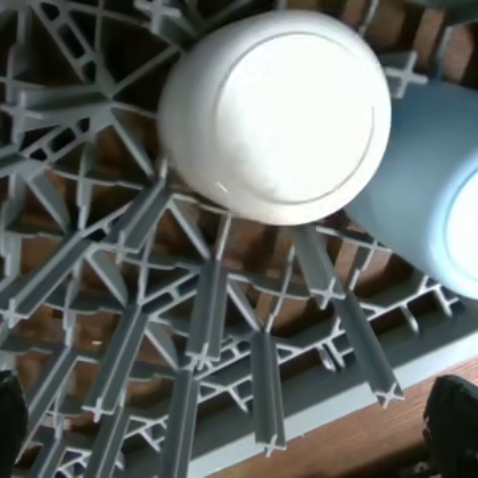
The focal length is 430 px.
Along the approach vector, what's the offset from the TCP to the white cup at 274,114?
Looks like 5.2 centimetres.
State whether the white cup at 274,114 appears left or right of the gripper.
Right, judging by the image.
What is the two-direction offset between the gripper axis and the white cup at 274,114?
You'd move 1.3 centimetres to the right and 5.3 centimetres up.
